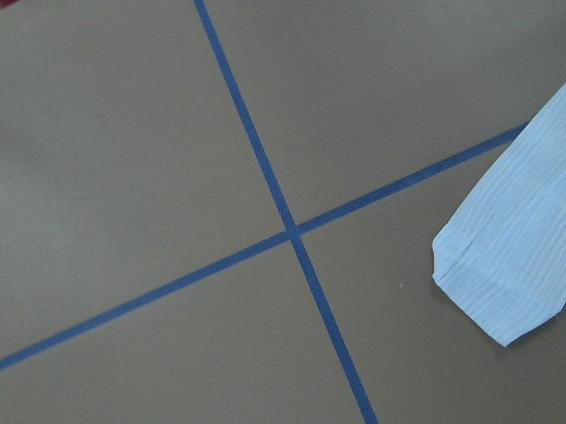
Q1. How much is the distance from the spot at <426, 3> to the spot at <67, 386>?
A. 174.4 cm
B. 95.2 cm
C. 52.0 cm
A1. C

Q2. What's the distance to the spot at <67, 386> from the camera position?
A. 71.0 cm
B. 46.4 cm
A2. B

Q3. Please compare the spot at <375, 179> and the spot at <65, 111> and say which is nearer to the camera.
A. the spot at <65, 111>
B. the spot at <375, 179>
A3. B

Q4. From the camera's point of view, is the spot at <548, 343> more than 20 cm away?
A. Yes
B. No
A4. A

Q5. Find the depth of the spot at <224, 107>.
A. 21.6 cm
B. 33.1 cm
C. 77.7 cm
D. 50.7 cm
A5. D

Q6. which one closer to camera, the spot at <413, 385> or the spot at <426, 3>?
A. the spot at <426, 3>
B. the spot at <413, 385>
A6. B

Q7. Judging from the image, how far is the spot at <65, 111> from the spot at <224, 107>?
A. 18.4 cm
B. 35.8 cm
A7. A

